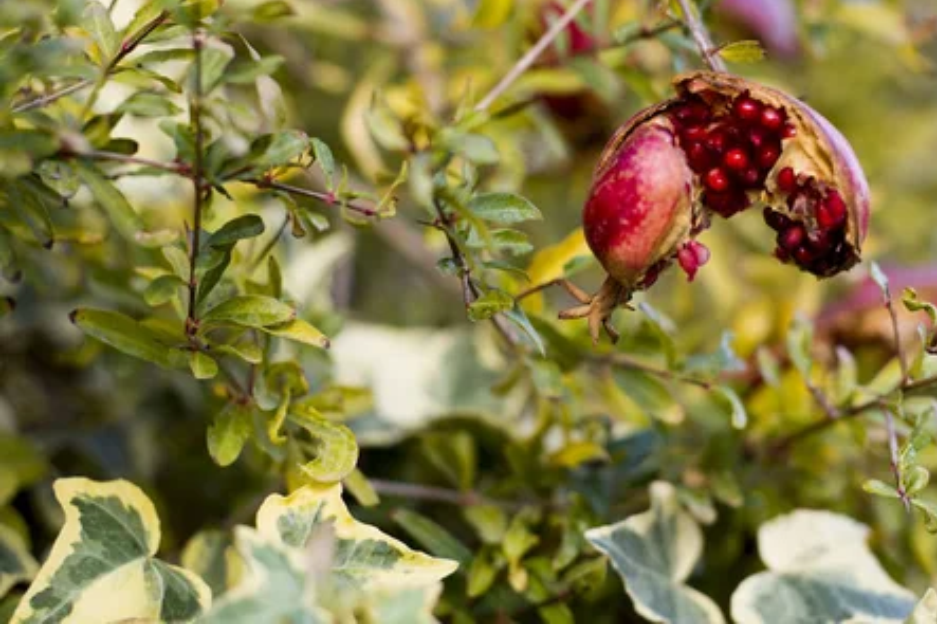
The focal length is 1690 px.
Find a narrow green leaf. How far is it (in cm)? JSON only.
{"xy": [127, 337], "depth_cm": 50.2}
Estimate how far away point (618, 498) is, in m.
0.603
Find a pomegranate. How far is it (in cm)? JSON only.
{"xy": [720, 180], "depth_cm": 48.9}
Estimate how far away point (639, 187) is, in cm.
46.9
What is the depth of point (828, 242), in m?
0.483
